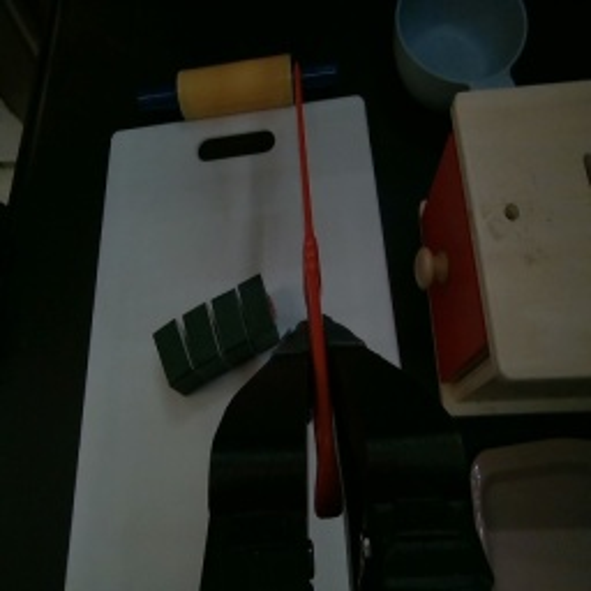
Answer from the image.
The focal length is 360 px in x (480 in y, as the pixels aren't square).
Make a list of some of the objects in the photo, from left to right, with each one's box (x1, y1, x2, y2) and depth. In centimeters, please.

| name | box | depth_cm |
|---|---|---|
| white cutting board | [67, 97, 397, 591] | 35.2 |
| green toy block | [152, 321, 201, 395] | 27.9 |
| green toy block | [182, 305, 229, 381] | 28.0 |
| green toy block | [210, 289, 254, 367] | 28.4 |
| green toy block | [238, 275, 279, 353] | 28.6 |
| blue plastic cup | [395, 0, 529, 111] | 38.2 |
| wooden box | [416, 81, 591, 416] | 21.0 |
| clear plastic tray | [471, 439, 591, 591] | 26.4 |

